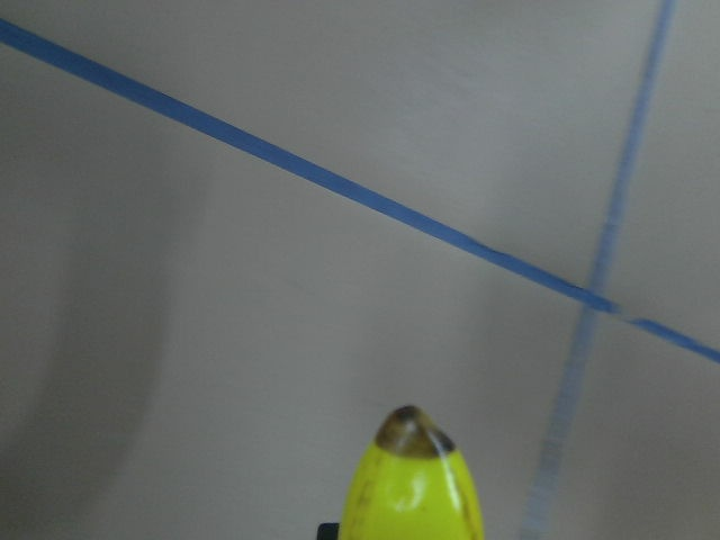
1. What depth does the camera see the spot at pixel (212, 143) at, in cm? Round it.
28
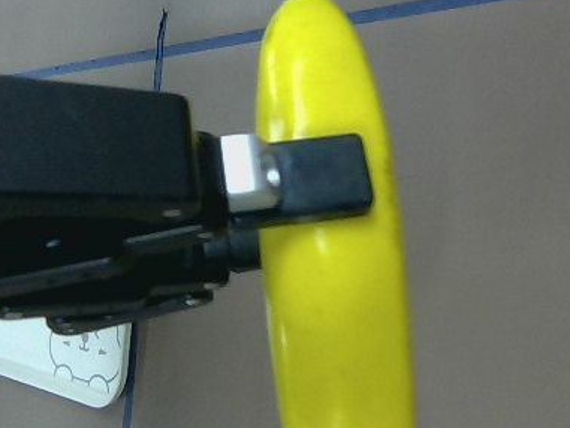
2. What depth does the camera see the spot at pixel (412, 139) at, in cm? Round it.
45
